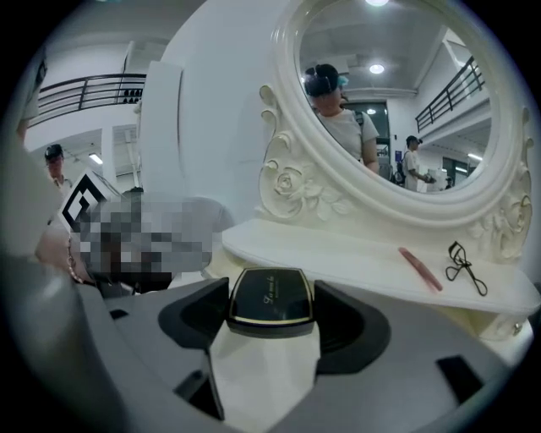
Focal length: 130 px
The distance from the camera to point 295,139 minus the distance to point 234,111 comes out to -119 millimeters.
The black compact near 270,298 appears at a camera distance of 96 millimeters.
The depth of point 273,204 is 301 millimeters.
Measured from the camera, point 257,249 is 203 millimeters away.
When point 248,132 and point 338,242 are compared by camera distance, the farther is point 248,132.
